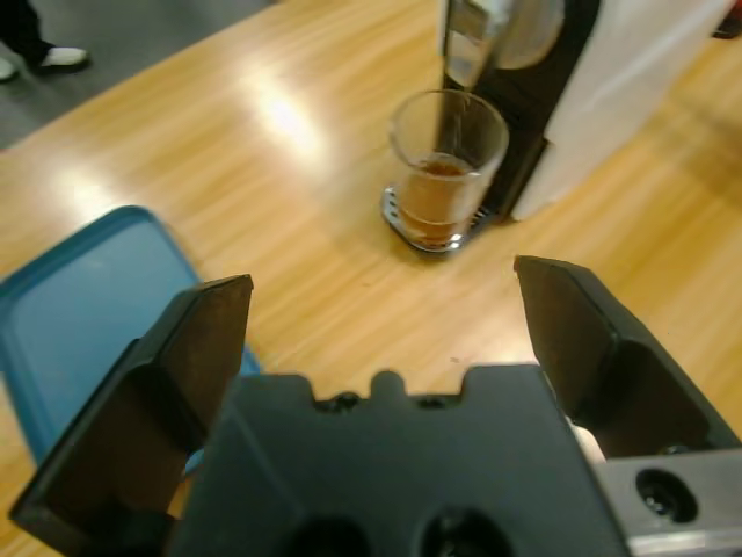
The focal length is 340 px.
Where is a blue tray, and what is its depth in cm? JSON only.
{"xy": [73, 308], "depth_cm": 29.5}
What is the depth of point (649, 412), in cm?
6.9
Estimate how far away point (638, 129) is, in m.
0.339
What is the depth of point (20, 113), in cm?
145.9
